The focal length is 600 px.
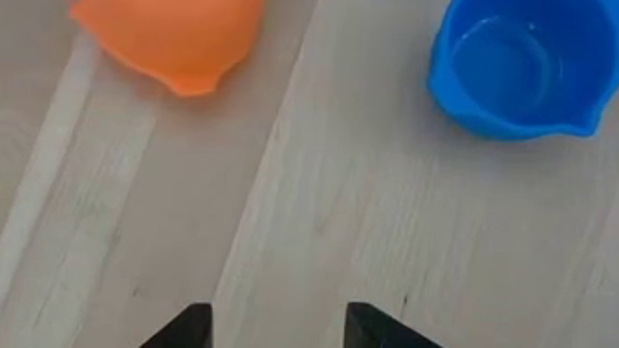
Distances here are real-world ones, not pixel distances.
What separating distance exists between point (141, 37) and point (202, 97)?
4.3 centimetres

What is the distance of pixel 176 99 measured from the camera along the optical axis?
0.899 ft

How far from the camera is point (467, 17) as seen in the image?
0.864 feet

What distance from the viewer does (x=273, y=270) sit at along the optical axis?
0.858ft

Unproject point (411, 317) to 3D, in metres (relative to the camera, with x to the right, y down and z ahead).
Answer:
(0.043, 0.063, 0.263)

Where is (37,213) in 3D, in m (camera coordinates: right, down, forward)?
(-0.124, 0.018, 0.255)

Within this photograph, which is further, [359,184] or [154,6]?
[359,184]

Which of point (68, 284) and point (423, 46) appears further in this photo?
point (423, 46)

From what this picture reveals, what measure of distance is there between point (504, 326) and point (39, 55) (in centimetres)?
24.5

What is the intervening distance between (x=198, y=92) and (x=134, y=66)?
30 millimetres

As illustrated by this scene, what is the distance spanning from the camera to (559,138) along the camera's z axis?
28.6 centimetres

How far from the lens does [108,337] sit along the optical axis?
24.6 centimetres

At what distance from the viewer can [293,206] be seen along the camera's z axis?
0.883 feet

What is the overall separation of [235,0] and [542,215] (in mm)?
164

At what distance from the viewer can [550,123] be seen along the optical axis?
0.822ft

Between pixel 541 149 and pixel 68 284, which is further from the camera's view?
pixel 541 149

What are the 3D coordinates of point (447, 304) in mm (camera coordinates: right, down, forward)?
(59, 58, 267)

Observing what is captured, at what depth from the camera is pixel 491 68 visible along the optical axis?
0.269 meters

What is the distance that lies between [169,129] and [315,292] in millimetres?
100

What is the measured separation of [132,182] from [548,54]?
187 mm

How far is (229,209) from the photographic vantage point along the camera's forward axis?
26.5 centimetres
